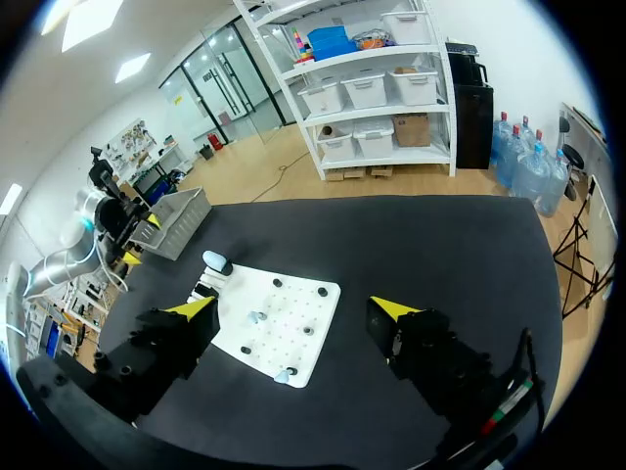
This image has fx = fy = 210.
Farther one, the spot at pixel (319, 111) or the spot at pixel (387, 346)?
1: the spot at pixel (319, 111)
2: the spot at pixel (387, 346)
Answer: 1
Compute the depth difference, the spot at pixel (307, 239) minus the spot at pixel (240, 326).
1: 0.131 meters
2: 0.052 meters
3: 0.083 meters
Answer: 3
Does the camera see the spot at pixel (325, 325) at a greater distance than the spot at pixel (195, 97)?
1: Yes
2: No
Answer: 2
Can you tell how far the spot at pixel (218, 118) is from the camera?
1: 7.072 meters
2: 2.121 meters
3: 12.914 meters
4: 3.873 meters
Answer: 4
